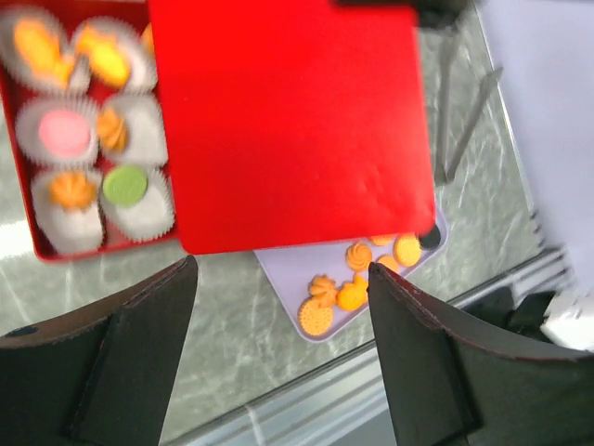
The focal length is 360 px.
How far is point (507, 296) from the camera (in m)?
0.65
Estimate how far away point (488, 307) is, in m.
0.61
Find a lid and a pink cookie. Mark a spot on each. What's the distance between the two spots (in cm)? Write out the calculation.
Lid: pixel (291, 101), depth ≈ 26.1 cm
Pink cookie: pixel (65, 132), depth ≈ 37.2 cm
Gap in the image plane ≈ 23.6 cm
Depth gap = 37.2 - 26.1 = 11.1 cm
Straight-line distance = √(gap in the image plane² + depth gap²) = √(23.6² + 11.1²) = 26.1 cm
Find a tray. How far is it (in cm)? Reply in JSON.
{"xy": [290, 267], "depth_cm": 47.1}
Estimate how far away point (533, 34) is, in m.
0.68
